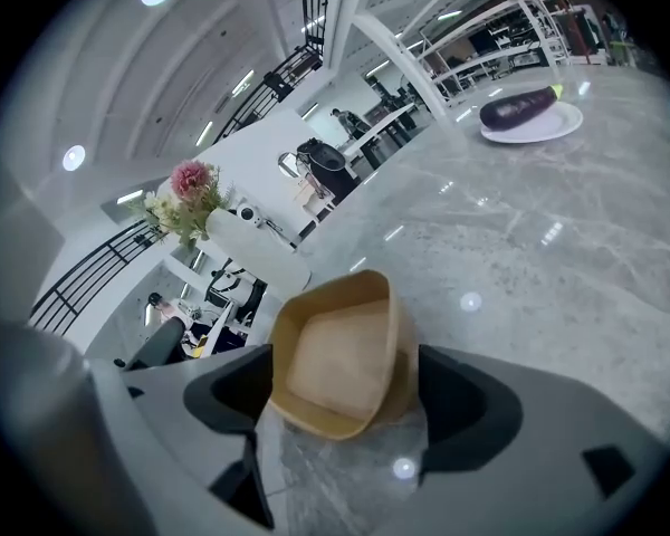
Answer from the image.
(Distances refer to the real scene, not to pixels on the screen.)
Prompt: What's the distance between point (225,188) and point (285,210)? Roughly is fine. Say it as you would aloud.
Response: one hundred thirty-one centimetres

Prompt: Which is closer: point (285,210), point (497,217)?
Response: point (497,217)

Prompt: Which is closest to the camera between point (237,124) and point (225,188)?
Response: point (225,188)

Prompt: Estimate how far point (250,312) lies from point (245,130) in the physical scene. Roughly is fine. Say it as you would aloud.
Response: three hundred fifty-nine centimetres

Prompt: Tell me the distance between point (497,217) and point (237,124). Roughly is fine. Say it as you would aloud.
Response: five hundred sixty-two centimetres

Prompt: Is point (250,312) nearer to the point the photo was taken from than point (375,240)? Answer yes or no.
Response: no

